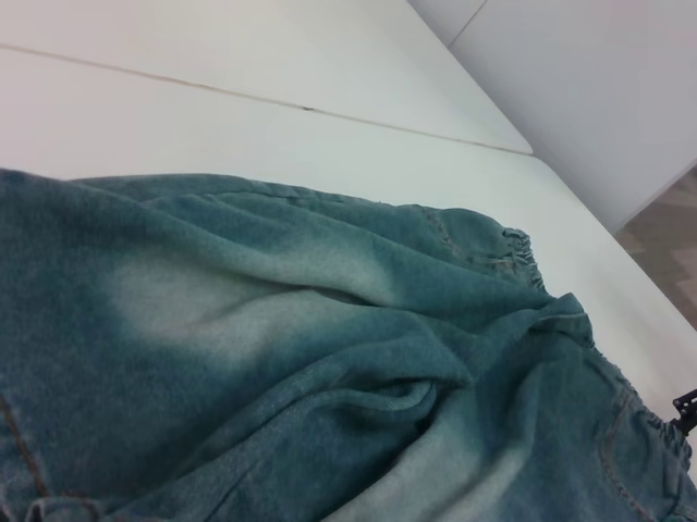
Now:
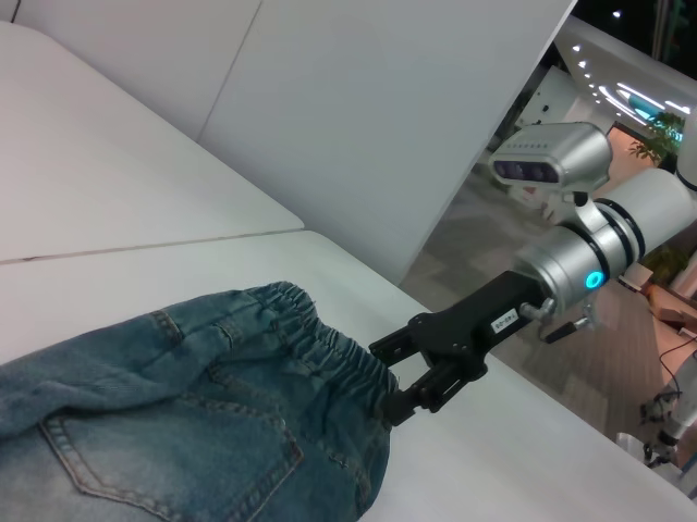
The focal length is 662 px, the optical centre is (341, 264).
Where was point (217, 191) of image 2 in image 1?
[459, 98]
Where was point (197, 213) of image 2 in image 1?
[440, 112]
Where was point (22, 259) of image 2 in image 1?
[302, 107]
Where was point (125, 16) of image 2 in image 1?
out of view
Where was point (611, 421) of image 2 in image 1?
out of view
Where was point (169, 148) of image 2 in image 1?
[423, 48]
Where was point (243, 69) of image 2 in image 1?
out of view
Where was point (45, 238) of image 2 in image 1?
[319, 96]
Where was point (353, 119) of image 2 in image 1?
[617, 54]
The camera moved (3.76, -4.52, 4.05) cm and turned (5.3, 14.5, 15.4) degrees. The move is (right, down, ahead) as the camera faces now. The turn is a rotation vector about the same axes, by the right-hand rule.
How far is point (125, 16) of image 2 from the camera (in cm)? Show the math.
Match in image 1: out of view, so can't triangulate
Estimated depth: about 102.1 cm
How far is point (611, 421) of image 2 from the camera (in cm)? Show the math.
Match in image 1: out of view, so can't triangulate
Estimated depth: about 273.8 cm
